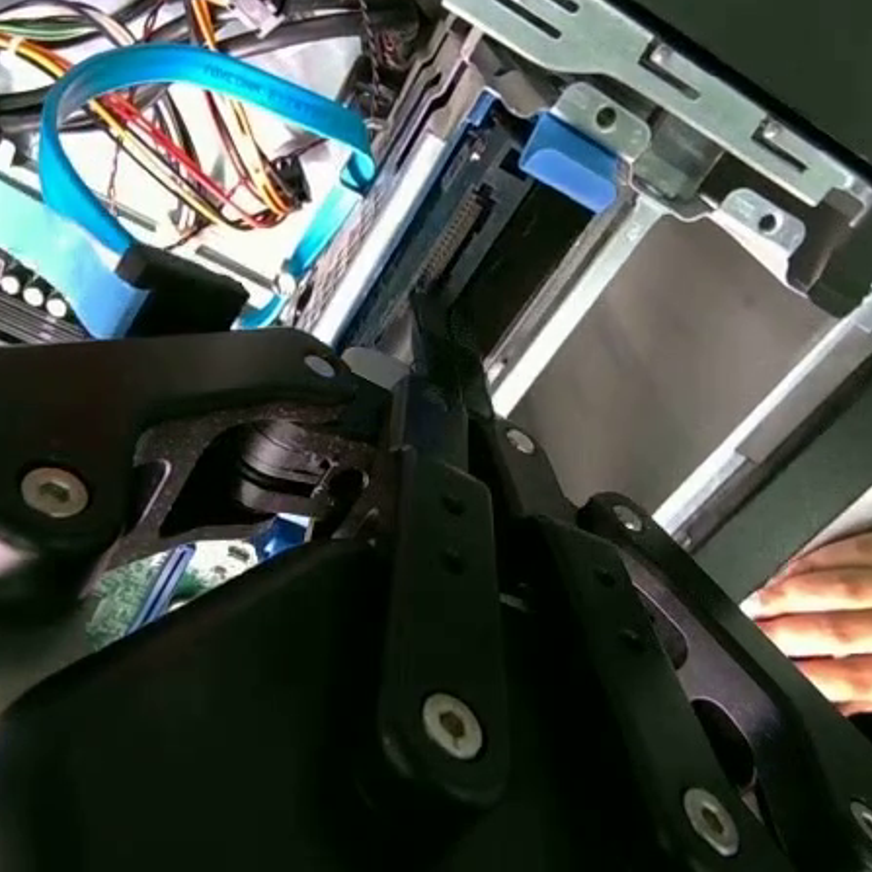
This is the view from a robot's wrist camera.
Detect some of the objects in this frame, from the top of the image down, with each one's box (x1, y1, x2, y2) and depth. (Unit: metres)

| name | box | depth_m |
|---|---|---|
| blue ribbon cable | [39, 45, 377, 328] | 0.103 |
| green circuit board | [88, 556, 164, 648] | 0.383 |

